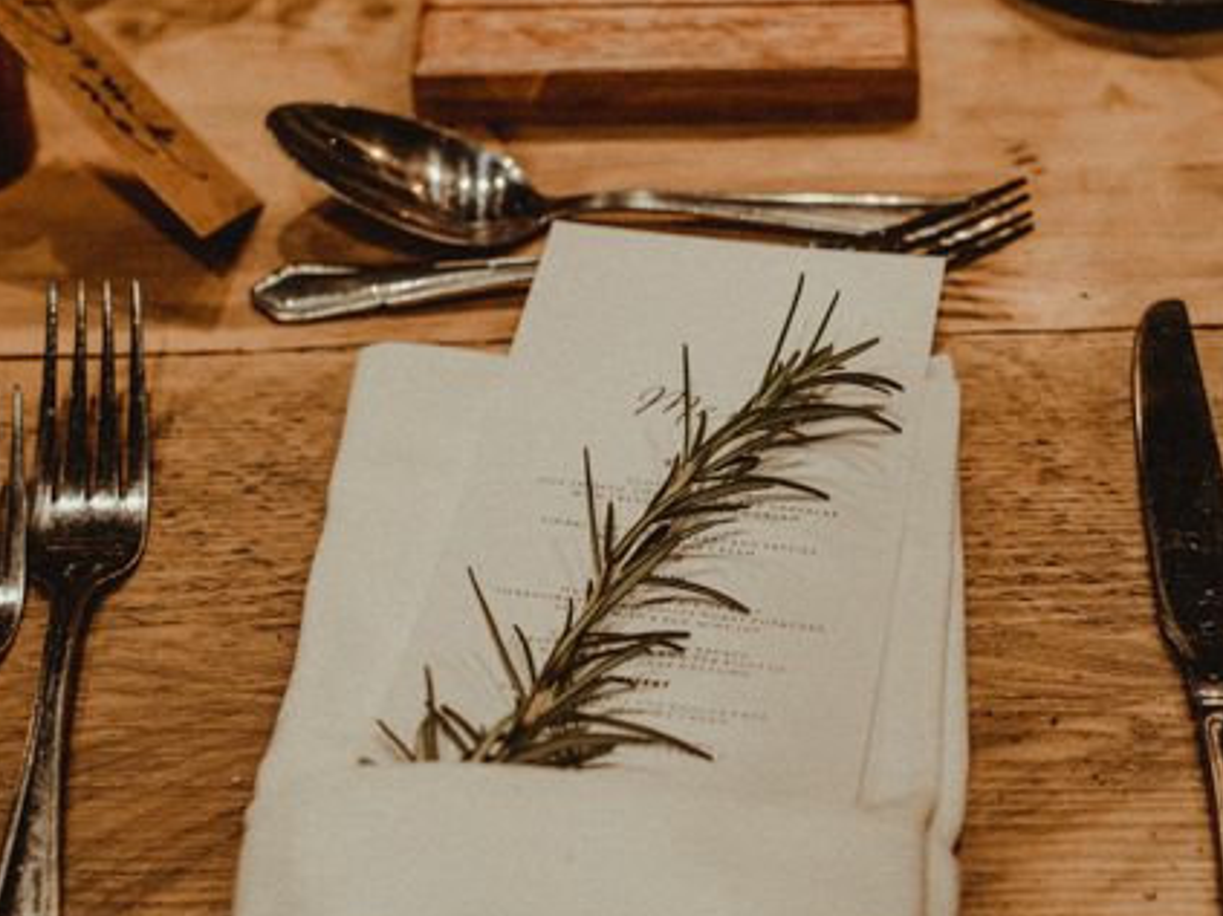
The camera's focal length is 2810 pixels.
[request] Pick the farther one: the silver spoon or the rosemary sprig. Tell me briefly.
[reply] The silver spoon, by depth.
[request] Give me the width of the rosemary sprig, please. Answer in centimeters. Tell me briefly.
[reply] roughly 4.1 cm
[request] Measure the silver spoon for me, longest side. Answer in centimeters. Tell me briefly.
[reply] It comes to about 19.5 cm.
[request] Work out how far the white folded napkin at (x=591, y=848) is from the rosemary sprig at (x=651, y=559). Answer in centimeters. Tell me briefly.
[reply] It comes to 8.7 cm.
